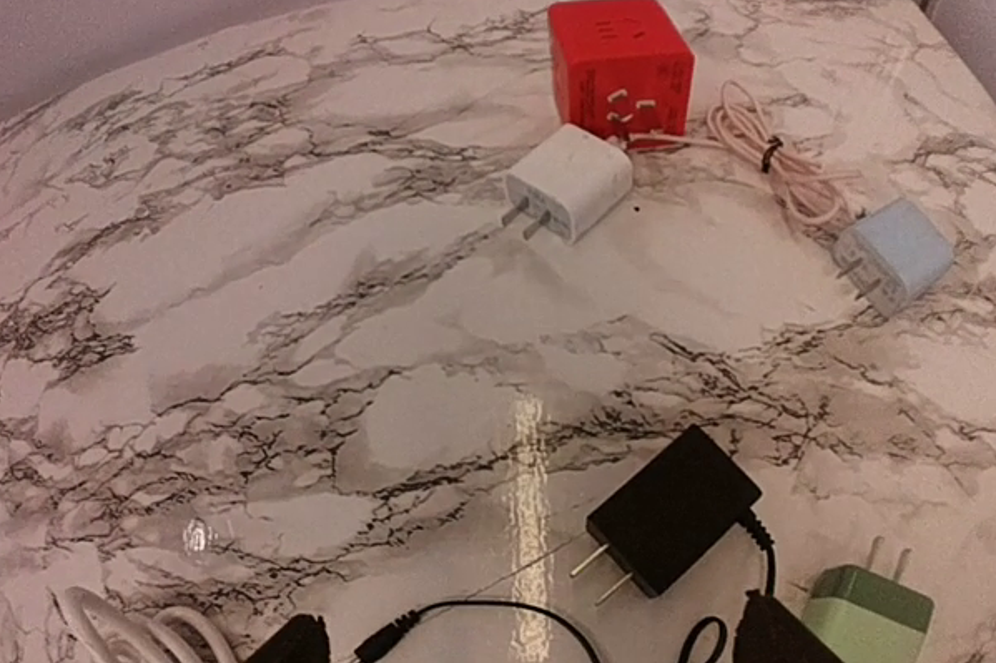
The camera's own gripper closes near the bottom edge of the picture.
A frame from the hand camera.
Prompt: Straight-line distance, gripper fingertips to the small white plug near (569, 181)?
Response: ~19.1 cm

Prompt: Horizontal and vertical move so the jaws point at the red cube?
Response: right 4.6 cm; up 10.8 cm

Prompt: How far does the hand have to reach forward to get level with the red cube?
Response: ~20.2 cm

